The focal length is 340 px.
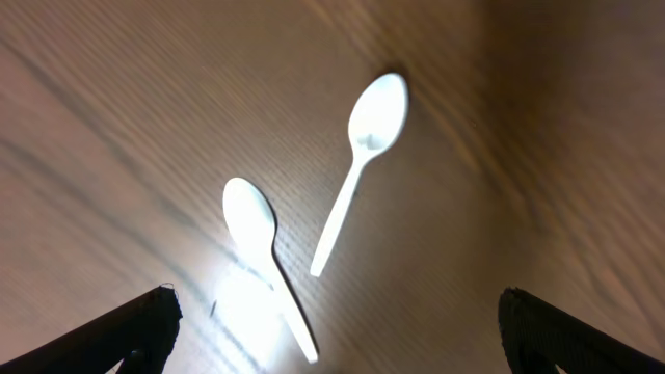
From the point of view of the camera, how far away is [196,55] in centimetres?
25.6

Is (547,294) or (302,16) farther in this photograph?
(547,294)

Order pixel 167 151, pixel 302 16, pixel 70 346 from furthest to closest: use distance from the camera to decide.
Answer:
pixel 167 151 > pixel 302 16 > pixel 70 346

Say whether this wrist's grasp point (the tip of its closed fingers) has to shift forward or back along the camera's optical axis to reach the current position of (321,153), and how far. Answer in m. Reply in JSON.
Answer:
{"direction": "forward", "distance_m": 0.167}

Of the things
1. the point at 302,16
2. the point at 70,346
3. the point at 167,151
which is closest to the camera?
the point at 70,346

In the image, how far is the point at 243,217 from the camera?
272mm

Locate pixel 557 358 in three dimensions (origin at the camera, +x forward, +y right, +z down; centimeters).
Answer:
(7.1, 4.7, 3.6)

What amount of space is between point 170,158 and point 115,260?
0.338 ft

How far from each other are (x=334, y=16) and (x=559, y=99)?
178mm

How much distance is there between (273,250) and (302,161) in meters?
0.077

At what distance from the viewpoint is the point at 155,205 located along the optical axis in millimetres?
276

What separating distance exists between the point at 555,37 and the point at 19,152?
0.428 meters

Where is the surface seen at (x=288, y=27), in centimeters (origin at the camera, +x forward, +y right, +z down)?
(25.0, -3.5, -11.9)

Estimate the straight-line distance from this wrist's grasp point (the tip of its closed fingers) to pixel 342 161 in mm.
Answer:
176

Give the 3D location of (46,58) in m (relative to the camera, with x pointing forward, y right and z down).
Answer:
(0.262, -0.226, -0.101)

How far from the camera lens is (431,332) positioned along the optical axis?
281 mm

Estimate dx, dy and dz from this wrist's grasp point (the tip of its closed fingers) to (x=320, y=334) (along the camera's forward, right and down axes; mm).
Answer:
(191, -11, 90)

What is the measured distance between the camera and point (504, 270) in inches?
10.64

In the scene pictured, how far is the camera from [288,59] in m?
0.253

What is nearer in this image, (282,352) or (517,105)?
(517,105)

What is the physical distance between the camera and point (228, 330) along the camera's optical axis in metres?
0.290

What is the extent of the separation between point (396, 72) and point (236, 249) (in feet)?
0.620

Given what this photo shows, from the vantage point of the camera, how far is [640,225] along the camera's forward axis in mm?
260

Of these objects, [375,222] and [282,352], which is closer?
[375,222]

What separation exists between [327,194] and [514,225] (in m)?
0.149

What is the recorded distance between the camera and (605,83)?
0.805 ft

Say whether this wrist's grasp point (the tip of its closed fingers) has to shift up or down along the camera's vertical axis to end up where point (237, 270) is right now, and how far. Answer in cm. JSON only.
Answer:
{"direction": "down", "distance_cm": 3.5}
